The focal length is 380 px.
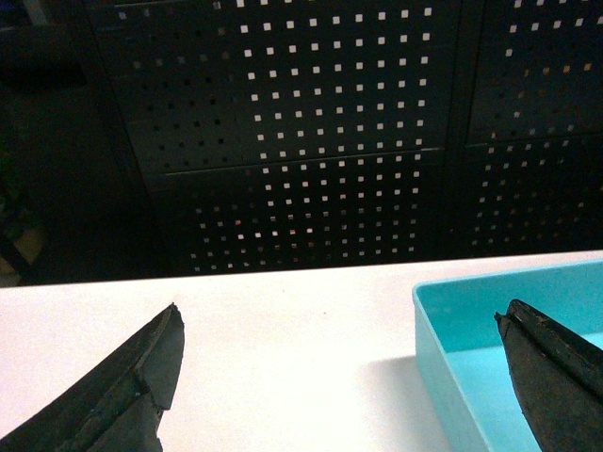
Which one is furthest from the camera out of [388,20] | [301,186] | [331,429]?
[301,186]

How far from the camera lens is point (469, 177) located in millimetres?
759

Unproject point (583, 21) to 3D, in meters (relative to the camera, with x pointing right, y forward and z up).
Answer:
(0.447, 0.622, 0.351)

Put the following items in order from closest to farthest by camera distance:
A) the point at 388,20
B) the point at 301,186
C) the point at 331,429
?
the point at 331,429 < the point at 388,20 < the point at 301,186

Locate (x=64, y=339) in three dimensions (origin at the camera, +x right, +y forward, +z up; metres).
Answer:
(-0.311, 0.479, -0.133)

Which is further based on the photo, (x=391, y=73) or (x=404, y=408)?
(x=391, y=73)

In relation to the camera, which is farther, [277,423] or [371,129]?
[371,129]

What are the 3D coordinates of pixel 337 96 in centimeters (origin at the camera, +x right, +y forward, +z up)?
(4.8, 66.3, 24.2)

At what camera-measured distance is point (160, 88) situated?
645 mm

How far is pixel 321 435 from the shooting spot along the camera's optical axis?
34.7 cm

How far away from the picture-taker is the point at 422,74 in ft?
2.132

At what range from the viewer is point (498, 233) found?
0.833 metres

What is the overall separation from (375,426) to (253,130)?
52.5 centimetres

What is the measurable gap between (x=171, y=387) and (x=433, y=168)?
72.7 centimetres

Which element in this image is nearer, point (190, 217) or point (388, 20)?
point (388, 20)

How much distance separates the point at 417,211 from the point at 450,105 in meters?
0.216

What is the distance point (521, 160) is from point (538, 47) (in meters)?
0.204

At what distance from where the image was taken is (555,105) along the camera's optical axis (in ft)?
2.274

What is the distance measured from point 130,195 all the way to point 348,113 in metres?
0.448

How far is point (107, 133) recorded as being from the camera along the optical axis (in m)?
0.673

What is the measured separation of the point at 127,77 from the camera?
63.6 cm

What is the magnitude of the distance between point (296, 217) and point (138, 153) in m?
0.322

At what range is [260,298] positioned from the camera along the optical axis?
0.504 metres
